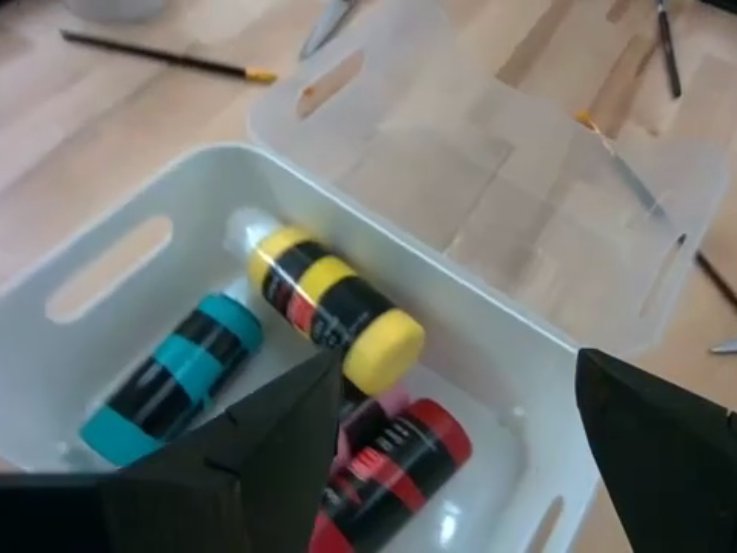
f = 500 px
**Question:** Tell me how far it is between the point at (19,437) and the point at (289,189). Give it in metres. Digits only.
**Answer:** 0.130

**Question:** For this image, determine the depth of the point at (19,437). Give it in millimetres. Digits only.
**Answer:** 176

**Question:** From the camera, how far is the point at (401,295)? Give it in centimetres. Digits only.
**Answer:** 21.4

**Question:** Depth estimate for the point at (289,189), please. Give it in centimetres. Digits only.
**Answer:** 21.8

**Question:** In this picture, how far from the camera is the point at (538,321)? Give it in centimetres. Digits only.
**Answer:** 17.1

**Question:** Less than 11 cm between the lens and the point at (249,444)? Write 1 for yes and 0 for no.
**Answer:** 1

